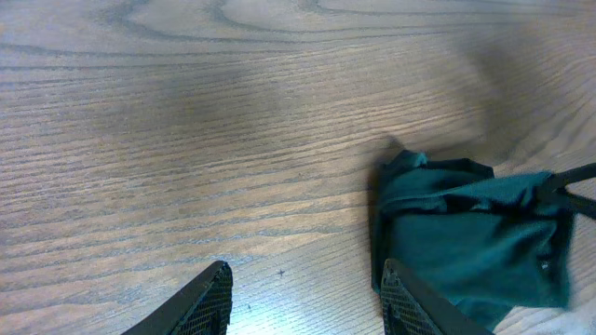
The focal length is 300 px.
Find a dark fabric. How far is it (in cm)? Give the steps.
Position in the image: (464, 224)
Edge pixels: (372, 227), (565, 258)
Size in the image = sqrt((565 - 372)^2 + (258 - 227)^2) = 195 px
True size ≈ 18.2 cm
Depth = focal length * true size / size in the image = 300 * 18.2 / 195 = 28.0 cm
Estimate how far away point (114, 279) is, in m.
0.232
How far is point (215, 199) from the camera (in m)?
0.265
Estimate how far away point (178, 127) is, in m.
0.270
